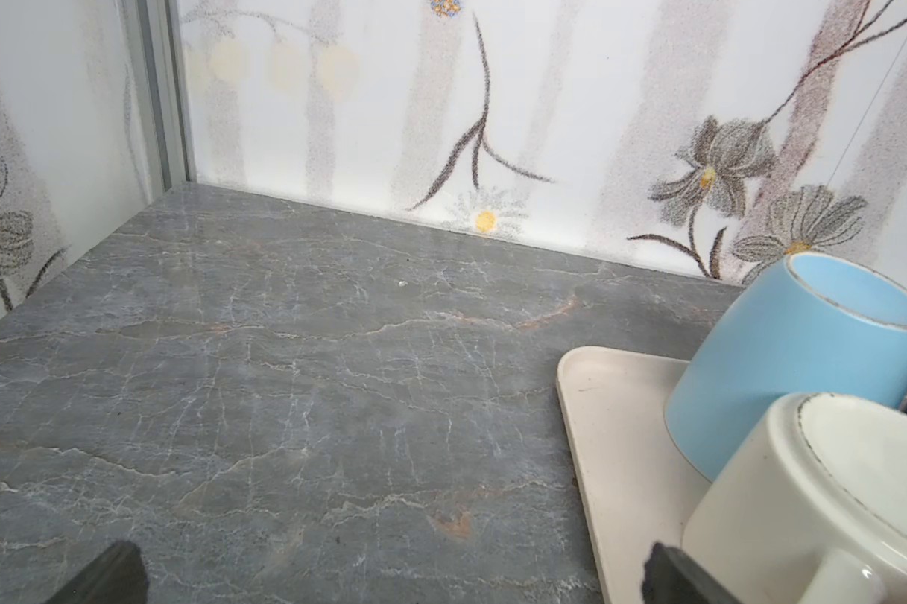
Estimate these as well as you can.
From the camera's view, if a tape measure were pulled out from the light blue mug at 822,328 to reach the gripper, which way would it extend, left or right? left
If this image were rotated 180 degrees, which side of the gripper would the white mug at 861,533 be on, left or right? left
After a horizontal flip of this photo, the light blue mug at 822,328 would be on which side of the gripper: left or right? left
